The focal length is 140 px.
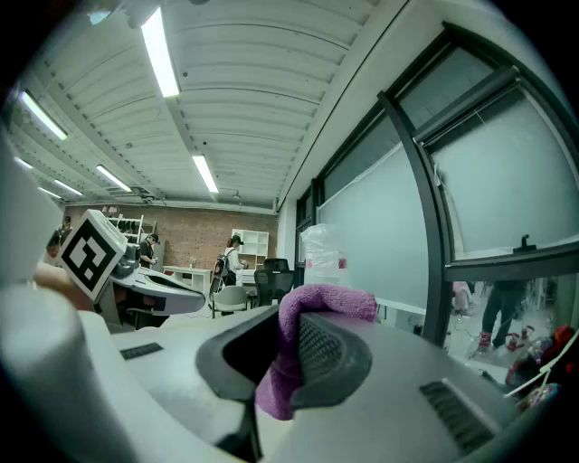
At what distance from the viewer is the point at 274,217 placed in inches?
163.36

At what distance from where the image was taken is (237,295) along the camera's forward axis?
1594 millimetres

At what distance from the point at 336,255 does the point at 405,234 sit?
59.2 cm

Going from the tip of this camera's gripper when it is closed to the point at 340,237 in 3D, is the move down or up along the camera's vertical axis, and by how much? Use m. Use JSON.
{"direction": "up", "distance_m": 0.048}

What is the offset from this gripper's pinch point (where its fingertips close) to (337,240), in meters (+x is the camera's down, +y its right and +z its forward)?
(-0.028, 0.268, 0.608)

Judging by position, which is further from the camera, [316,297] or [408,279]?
[408,279]

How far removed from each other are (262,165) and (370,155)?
1.963 metres

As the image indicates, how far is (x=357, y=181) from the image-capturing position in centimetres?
133.9

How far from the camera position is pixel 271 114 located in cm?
140.7

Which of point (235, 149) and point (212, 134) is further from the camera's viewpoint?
point (235, 149)

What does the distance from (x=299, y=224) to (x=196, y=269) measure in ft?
9.780

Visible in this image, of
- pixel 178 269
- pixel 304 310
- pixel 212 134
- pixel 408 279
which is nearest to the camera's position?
pixel 304 310

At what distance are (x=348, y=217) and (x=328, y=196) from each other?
75.6 cm

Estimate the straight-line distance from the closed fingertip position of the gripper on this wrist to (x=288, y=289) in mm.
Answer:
1710

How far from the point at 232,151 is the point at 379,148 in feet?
7.211

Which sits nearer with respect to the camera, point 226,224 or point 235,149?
point 235,149

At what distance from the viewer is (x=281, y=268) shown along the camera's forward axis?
1.610 m

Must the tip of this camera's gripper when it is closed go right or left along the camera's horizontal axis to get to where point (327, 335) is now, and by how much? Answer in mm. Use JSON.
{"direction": "right", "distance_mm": 26}

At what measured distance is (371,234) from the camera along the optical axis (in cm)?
114.3

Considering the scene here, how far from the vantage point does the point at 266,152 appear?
6.947 feet

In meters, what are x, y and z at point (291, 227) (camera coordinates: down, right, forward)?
(-0.210, 0.055, 3.173)

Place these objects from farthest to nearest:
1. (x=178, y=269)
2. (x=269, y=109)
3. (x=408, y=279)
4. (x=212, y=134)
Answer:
(x=178, y=269), (x=212, y=134), (x=269, y=109), (x=408, y=279)

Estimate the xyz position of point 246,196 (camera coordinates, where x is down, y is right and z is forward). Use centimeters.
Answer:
(-111.3, -119.8, 365.0)

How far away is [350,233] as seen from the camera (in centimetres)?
144.0

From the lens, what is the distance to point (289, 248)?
121.32 inches

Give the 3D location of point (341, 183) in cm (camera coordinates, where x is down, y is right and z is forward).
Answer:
(-73.5, 71.7, 174.6)

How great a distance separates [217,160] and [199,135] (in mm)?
645
